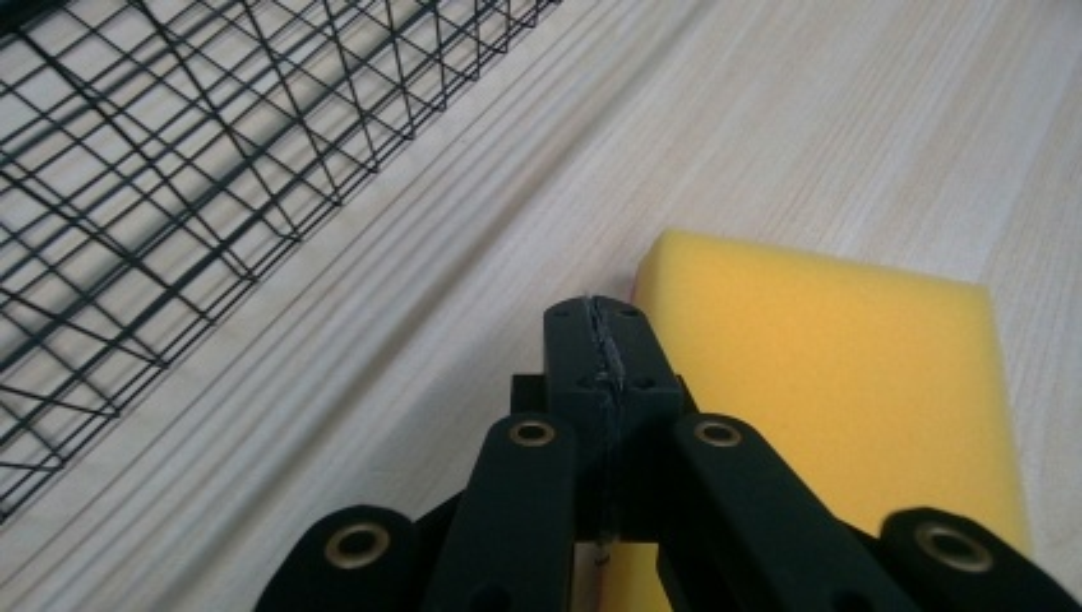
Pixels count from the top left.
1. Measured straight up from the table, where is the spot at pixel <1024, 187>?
0.0 centimeters
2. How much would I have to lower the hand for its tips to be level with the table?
1.9 centimeters
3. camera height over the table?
12.8 centimeters
